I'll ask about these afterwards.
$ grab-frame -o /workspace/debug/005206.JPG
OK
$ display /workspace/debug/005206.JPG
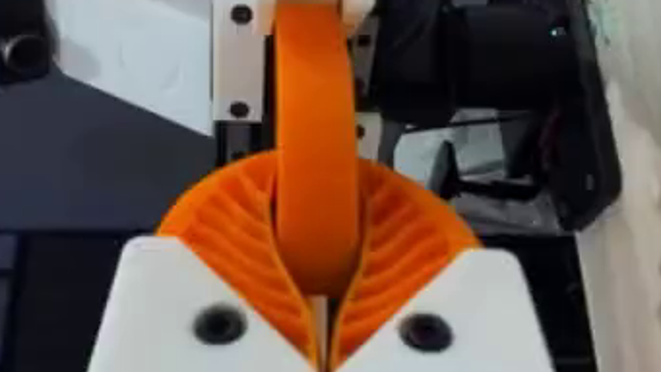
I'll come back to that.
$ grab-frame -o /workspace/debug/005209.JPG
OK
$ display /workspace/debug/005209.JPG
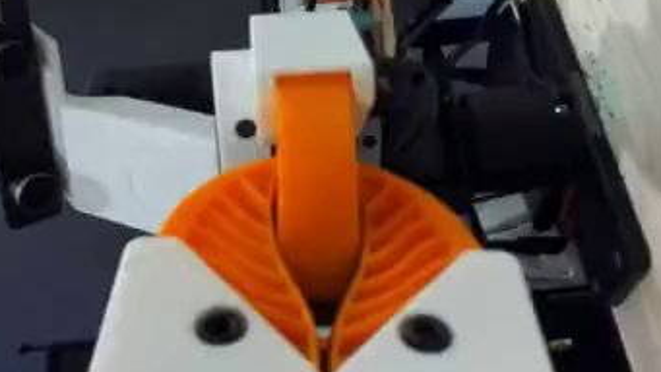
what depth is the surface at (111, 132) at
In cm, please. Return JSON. {"estimate_cm": 30.4}
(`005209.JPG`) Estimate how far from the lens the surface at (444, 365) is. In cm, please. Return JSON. {"estimate_cm": 12.2}
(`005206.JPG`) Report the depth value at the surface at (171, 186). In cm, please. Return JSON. {"estimate_cm": 191.1}
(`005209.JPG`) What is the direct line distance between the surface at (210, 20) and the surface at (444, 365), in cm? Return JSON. {"estimate_cm": 212.4}
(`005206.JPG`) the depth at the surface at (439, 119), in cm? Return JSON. {"estimate_cm": 39.0}
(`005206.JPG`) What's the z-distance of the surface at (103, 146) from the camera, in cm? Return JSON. {"estimate_cm": 190.6}
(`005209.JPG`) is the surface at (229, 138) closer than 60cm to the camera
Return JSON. {"estimate": true}
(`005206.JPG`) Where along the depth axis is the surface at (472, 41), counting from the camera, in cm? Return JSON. {"estimate_cm": 37.6}
